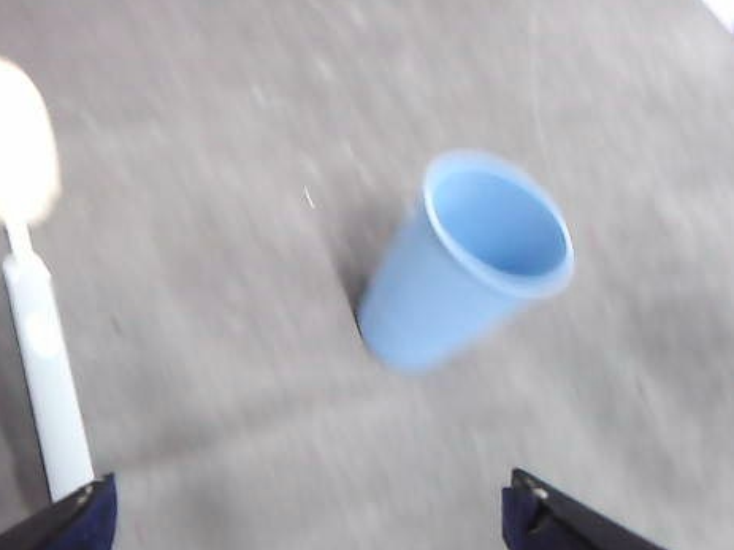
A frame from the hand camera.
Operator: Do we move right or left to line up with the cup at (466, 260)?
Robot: right
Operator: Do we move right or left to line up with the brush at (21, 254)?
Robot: left
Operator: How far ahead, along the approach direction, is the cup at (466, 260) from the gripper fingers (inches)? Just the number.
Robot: 8.0
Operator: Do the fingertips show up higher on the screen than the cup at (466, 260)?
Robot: no
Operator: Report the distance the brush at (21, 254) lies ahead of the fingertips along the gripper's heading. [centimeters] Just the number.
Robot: 23.1
